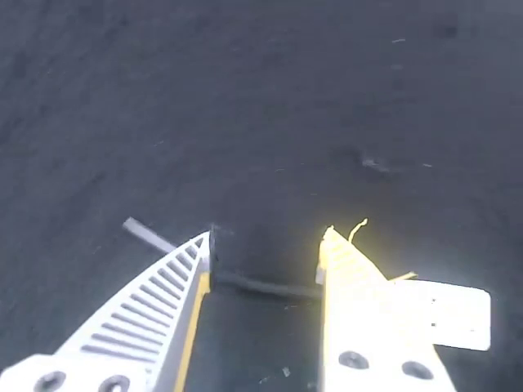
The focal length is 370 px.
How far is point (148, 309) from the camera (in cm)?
9.1
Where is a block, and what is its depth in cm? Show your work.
Position in the image: (445, 314)
Edges: (438, 344), (447, 284)
Span in pixels = √((447 − 438)² + (344 − 284)²) = 61 px
Actual span ≈ 3.1 cm
Depth = focal length × actual span / span in pixels = 370 × 3.1 / 61 = 18.8 cm
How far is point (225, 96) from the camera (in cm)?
20.0
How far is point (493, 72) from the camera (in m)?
0.25
